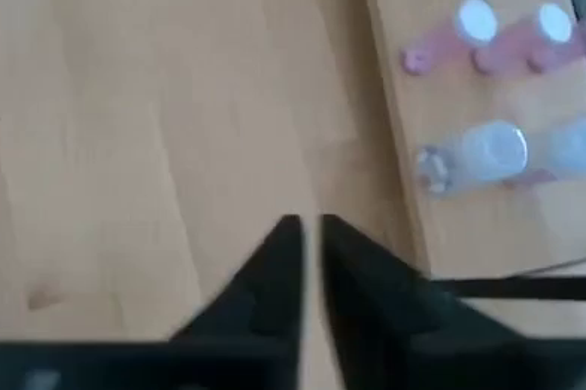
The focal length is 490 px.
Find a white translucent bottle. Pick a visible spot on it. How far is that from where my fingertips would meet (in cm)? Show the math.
Where the fingertips would meet: at (313, 235), depth ≈ 10.9 cm
White translucent bottle: at (480, 157), depth ≈ 26.8 cm
Ahead = object depth - fingertip depth = 26.8 - 10.9 = 15.9 cm
Right of the fingertips ≈ 10.8 cm
Down from the fingertips ≈ -1.6 cm
Straight-line distance = √(ahead² + right² + down²) = √(15.9² + 10.8² + (-1.6)²) = 19.3 cm
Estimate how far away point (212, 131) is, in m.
0.33
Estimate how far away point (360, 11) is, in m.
0.39
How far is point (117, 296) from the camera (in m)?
0.28
